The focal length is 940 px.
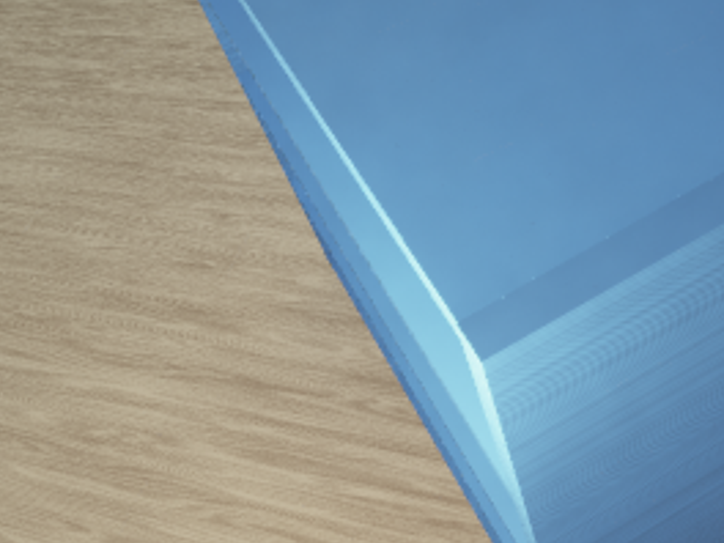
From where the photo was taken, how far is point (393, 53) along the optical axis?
1.006 feet

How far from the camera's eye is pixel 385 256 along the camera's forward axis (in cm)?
43.5

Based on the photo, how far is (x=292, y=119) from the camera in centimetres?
49.5

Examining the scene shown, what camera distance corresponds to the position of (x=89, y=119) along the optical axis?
1.177 meters
